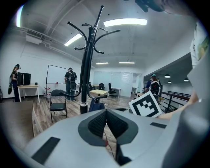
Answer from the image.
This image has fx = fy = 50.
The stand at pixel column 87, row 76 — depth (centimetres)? Approximately 26.7 centimetres
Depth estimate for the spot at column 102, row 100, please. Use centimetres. Approximately 296.8 centimetres
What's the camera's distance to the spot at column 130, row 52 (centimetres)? Approximately 307.2 centimetres
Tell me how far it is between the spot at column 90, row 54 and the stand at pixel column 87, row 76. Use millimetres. Approximately 129 millimetres
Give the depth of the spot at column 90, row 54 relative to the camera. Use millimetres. Approximately 262 millimetres
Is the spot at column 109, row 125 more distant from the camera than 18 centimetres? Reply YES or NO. NO
